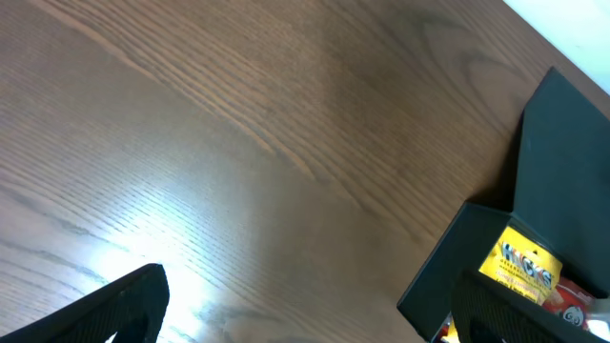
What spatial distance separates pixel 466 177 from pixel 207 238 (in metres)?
0.364

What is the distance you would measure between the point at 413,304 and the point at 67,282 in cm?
43.0

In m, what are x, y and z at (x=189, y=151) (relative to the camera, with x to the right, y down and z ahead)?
(-0.141, -0.024, 0.371)

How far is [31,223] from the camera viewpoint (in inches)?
13.66

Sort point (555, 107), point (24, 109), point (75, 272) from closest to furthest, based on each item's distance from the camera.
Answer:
point (24, 109) → point (75, 272) → point (555, 107)

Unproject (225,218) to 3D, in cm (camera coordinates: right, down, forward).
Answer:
(-10.1, 5.8, 38.5)

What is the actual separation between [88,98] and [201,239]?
0.678ft

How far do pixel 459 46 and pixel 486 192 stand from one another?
0.695ft

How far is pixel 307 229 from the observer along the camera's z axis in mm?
405

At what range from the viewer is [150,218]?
0.369 meters

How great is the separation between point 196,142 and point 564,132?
0.530 m

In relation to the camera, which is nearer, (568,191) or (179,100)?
(179,100)

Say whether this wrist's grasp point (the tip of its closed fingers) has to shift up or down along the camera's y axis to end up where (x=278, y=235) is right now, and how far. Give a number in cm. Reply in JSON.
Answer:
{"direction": "down", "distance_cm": 4.9}

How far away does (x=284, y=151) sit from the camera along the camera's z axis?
1.283 ft

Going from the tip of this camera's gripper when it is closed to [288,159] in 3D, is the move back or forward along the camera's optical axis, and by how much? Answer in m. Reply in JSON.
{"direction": "forward", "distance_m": 0.298}

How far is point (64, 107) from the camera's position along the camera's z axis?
1.125 feet

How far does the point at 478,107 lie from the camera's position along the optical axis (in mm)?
436

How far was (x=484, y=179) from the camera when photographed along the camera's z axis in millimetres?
447

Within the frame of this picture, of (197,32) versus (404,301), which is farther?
(404,301)

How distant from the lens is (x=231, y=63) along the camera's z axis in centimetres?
37.1

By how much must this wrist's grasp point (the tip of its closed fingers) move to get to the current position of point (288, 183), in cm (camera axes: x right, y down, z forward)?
(-2.3, -1.9, 30.0)

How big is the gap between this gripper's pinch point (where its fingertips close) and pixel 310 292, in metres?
0.343

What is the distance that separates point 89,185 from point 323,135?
0.283 meters

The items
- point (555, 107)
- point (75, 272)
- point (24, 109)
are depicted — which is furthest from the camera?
point (555, 107)

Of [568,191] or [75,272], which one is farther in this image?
[568,191]

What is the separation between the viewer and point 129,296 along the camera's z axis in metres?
0.077

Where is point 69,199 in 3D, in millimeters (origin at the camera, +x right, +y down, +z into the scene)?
(-273, 32, 351)
